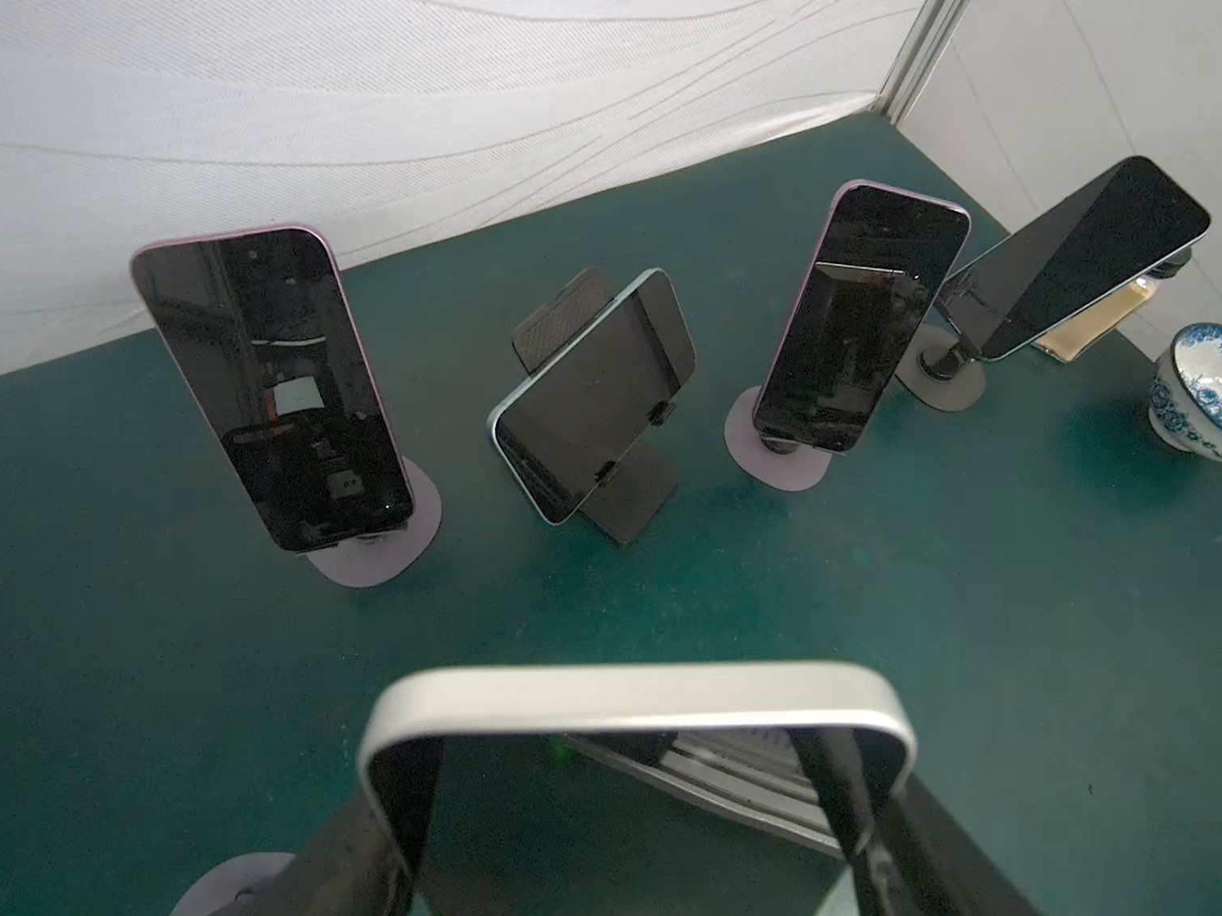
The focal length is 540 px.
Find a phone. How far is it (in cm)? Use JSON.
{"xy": [244, 295], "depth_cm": 22.0}
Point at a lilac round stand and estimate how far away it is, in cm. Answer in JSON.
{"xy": [789, 472], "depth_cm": 40.1}
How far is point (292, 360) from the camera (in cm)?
23.8
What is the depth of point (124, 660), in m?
0.30
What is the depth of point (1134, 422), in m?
0.47
